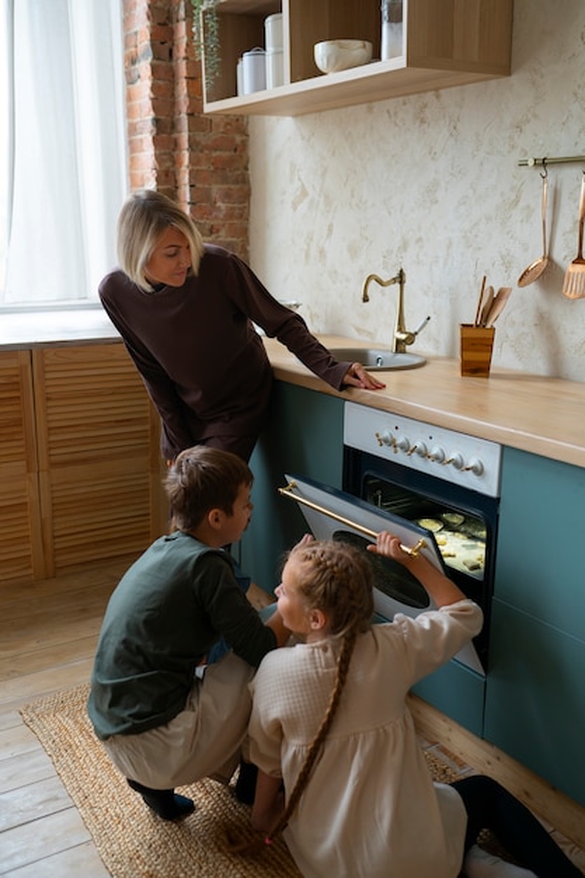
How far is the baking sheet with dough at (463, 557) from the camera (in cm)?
196.6
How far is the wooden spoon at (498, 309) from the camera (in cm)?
226.6
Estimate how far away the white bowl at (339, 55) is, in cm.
234.2
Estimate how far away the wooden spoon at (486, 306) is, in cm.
227.7
